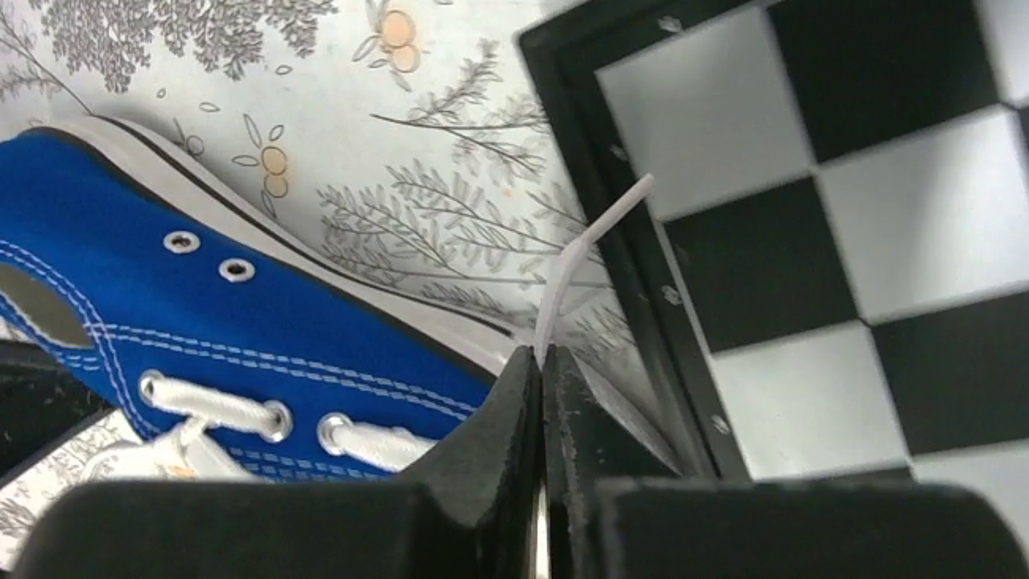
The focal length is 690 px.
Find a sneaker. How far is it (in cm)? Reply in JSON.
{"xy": [286, 374], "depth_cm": 16.9}
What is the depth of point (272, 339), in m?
0.171
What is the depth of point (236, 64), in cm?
20.7
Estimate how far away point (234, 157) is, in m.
0.218
